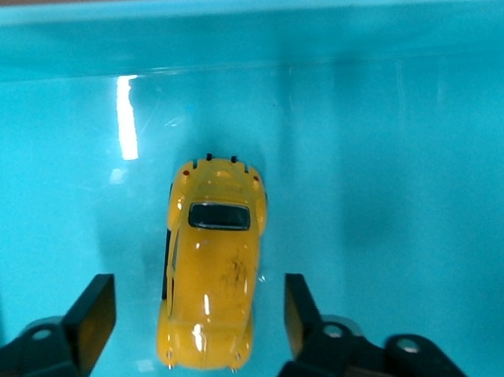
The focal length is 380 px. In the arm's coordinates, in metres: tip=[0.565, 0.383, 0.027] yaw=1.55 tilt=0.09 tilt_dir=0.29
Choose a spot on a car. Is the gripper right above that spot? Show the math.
Car: pixel (210, 263)
Where the gripper would land: (199, 288)
Error right in the image ≈ 0.005 m
Error up in the image ≈ 0.017 m
Image right, in the arm's axes = (cos(yaw), sin(yaw)) = (cos(1.55), sin(1.55)) = (0.021, 1.000)
Image up, in the arm's axes = (-sin(yaw), cos(yaw)) = (-1.000, 0.021)
Move = error right × image right + error up × image up = 0.005 × (0.021, 1.000) + 0.017 × (-1.000, 0.021) = (-0.017, 0.005) m
Goal = tip + move = (0.565, 0.383) + (-0.017, 0.005) = (0.548, 0.388) m
Length of the move = √((-0.017)² + 0.005²) = 0.018 m
Lined up (within 0.02 m)? 0.018 < 0.02, so yes
